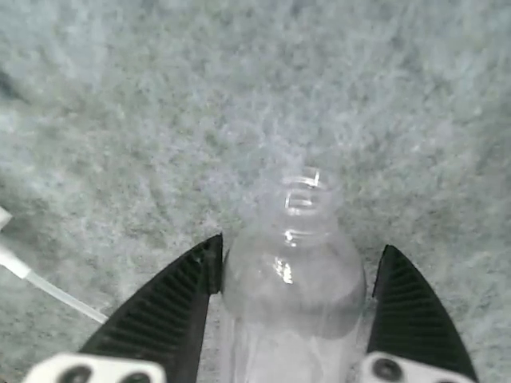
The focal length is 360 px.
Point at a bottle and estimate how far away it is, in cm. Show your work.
Position in the image: (293, 286)
Edge pixels: (223, 274), (364, 276)
Size in the image = sqrt((364 - 223)^2 + (276 - 274)^2) = 141 px
Real size: about 4.7 cm
Depth = focal length * real size / size in the image = 360 * 4.7 / 141 = 12.0 cm
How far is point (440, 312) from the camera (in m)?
0.091
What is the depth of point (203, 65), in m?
0.103
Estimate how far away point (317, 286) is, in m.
0.117
